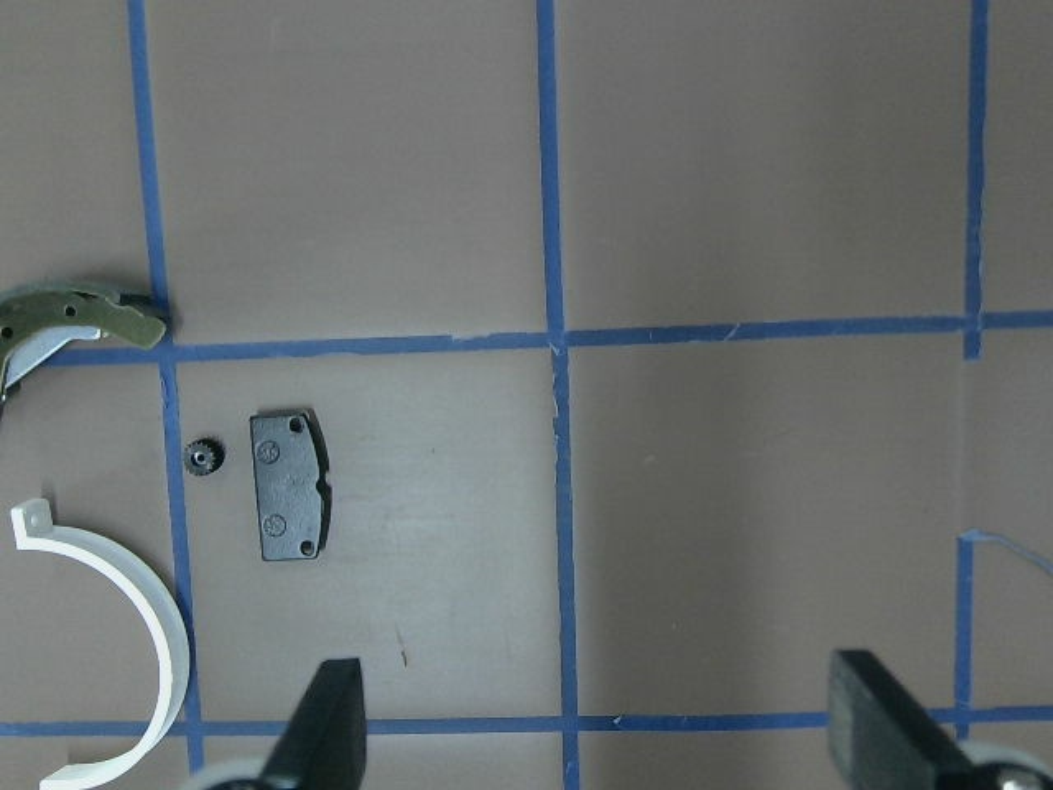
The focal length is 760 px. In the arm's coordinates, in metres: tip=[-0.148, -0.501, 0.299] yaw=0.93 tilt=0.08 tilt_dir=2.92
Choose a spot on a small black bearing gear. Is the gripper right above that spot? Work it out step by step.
Small black bearing gear: pixel (203, 456)
Where the gripper would land: (571, 471)
Gap right in the image ~ -0.225 m
Gap up in the image ~ 0.013 m
Image right, in the arm's axes = (cos(yaw), sin(yaw)) = (cos(0.93), sin(0.93)) = (0.598, 0.802)
Image up, in the arm's axes = (-sin(yaw), cos(yaw)) = (-0.802, 0.598)
Move = gap right * image right + gap up * image up = -0.225 * (0.598, 0.802) + 0.013 * (-0.802, 0.598) = (-0.145, -0.173) m
Goal = tip + move = (-0.148, -0.501) + (-0.145, -0.173) = (-0.293, -0.674) m
Distance to move = sqrt((-0.145)**2 + (-0.173)**2) = 0.226 m
Lined up (within 0.02 m)? 0.226 >= 0.02, so no
